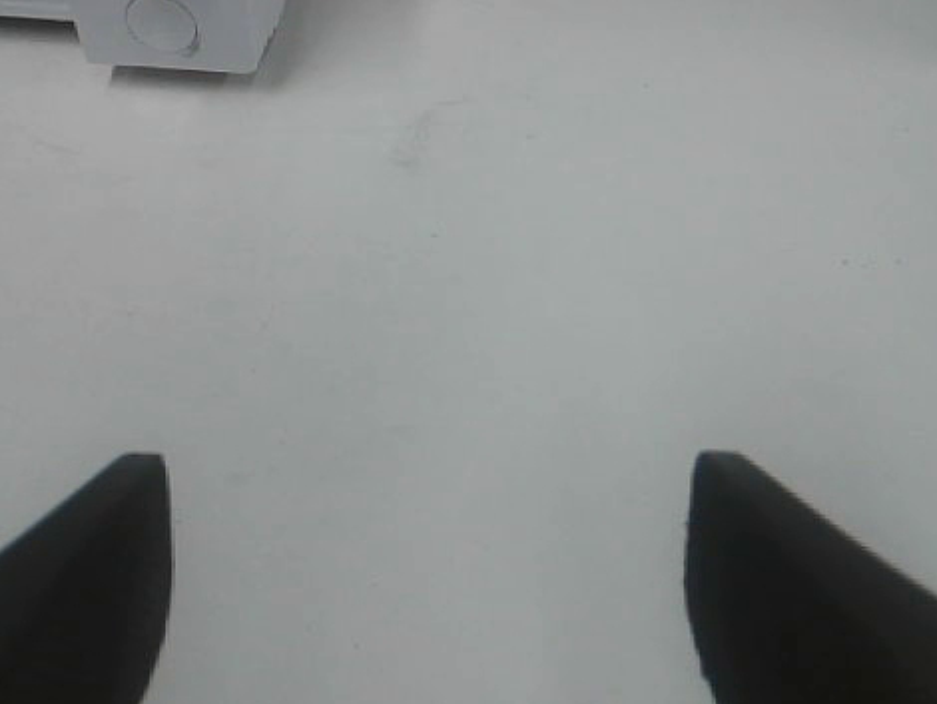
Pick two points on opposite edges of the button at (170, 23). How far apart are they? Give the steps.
Real size ≈ 3.6 cm
Endpoints: (126, 23), (196, 23)
Size in the image = 196 − 126 = 70 px
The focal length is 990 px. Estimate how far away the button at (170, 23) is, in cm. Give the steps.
Depth = focal length × real size ÷ size in the image = 990 × 3.6 ÷ 70 = 50.9 cm
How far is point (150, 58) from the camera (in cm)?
52.2
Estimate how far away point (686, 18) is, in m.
0.580
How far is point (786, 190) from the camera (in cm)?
49.0
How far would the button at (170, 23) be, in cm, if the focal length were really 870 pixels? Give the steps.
Depth = focal length × real size ÷ size in the image = 870 × 3.6 ÷ 70 = 44.7 cm
